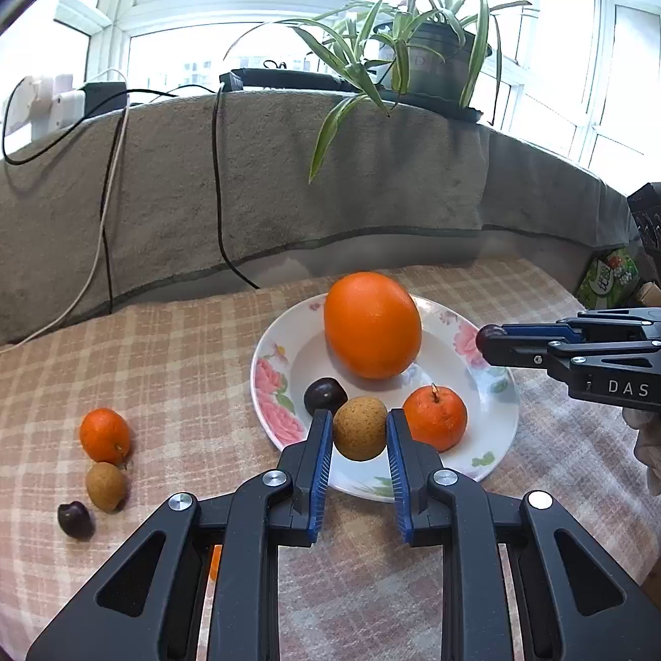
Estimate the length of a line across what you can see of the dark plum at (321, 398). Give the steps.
True size ~ 2.7 cm
Edge pixels: (305, 407), (343, 388)
Size in the image = sqrt((343 - 305)**2 + (407 - 388)**2) = 42 px
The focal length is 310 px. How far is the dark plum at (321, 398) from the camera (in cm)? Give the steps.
Distance = focal length * true size / size in the image = 310 * 2.7 / 42 = 19.9 cm
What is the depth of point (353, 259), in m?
0.37
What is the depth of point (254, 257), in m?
0.31
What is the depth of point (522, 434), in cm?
20.7
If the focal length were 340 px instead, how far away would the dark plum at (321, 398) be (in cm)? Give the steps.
Distance = focal length * true size / size in the image = 340 * 2.7 / 42 = 21.9 cm
